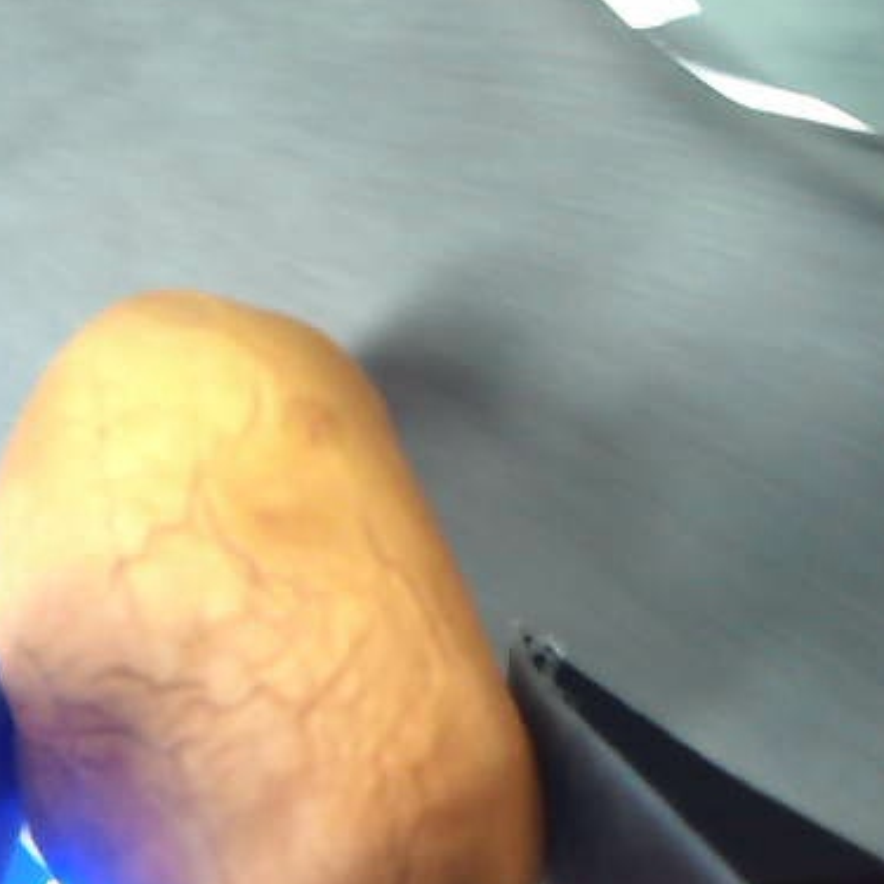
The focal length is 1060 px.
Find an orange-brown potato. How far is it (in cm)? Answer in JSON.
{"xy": [276, 743], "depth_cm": 8.8}
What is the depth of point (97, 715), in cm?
9.4
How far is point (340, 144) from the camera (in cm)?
19.2
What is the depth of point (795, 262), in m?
0.19
